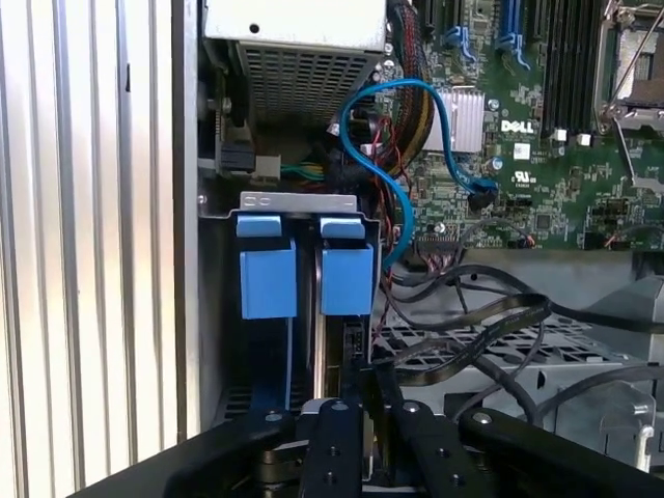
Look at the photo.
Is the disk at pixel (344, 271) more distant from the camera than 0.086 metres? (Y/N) Y
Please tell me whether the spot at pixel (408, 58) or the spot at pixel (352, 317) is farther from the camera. The spot at pixel (408, 58)
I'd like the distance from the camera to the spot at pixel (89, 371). 0.295 metres
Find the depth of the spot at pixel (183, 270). 0.143 metres
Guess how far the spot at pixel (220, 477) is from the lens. 0.090 metres
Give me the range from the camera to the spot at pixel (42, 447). 0.294 metres
